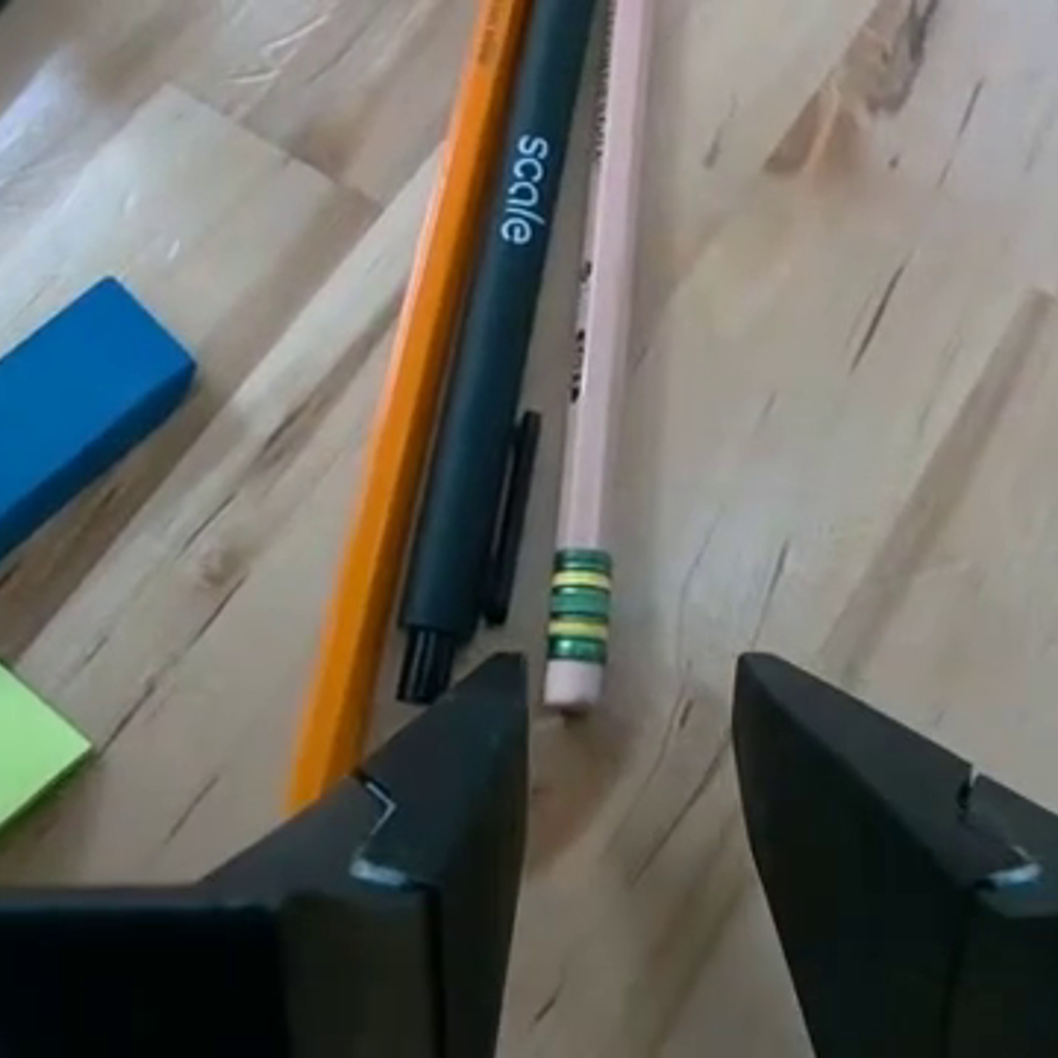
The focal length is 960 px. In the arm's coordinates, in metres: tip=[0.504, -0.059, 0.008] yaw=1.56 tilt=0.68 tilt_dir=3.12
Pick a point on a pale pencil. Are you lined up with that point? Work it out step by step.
Pale pencil: at (586, 562)
Spot straight below the gripper: (640, 718)
Gap right in the picture ≈ -0.007 m
Gap up in the picture ≈ 0.020 m
Picture right, in the arm's axes = (cos(yaw), sin(yaw)) = (cos(1.56), sin(1.56)) = (0.011, 1.000)
Picture up, in the arm's axes = (-sin(yaw), cos(yaw)) = (-1.000, 0.011)
Move = gap right × picture right + gap up × picture up = -0.007 × (0.011, 1.000) + 0.020 × (-1.000, 0.011) = (-0.020, -0.007) m
New position = tip + move = (0.504, -0.059) + (-0.020, -0.007) = (0.484, -0.066) m
Length of the move = √((-0.020)² + (-0.007)²) = 0.021 m
Lined up (within 0.02 m)? 0.021 ≥ 0.02, so no
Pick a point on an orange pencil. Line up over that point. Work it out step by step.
Orange pencil: at (336, 706)
Spot straight below the gripper: (640, 718)
Gap right in the picture ≈ -0.038 m
Gap up in the picture ≈ 0.002 m
Picture right, in the arm's axes = (cos(yaw), sin(yaw)) = (cos(1.56), sin(1.56)) = (0.011, 1.000)
Picture up, in the arm's axes = (-sin(yaw), cos(yaw)) = (-1.000, 0.011)
Move = gap right × picture right + gap up × picture up = -0.038 × (0.011, 1.000) + 0.002 × (-1.000, 0.011) = (-0.002, -0.038) m
New position = tip + move = (0.504, -0.059) + (-0.002, -0.038) = (0.502, -0.097) m
Length of the move = √((-0.002)² + (-0.038)²) = 0.038 m
Lined up before moving (within 0.02 m)? 0.038 ≥ 0.02, so no
